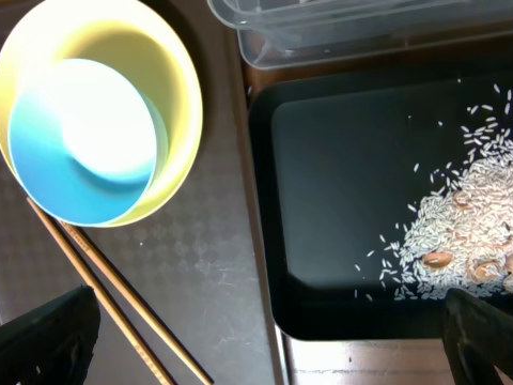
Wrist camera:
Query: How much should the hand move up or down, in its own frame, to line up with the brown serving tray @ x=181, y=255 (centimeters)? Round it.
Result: Down: 11 centimeters.
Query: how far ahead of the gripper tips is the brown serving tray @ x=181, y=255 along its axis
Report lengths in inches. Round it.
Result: 7 inches.
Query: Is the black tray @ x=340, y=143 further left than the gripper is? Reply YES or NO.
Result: NO.
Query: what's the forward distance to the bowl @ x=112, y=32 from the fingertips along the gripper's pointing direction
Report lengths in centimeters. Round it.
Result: 24 centimeters.
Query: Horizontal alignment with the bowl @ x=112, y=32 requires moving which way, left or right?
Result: Left.
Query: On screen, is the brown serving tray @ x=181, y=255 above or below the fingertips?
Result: Above.
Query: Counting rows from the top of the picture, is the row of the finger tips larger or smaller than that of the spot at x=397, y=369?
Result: Smaller.
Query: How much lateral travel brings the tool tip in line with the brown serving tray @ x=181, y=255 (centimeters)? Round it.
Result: Left: 7 centimeters.
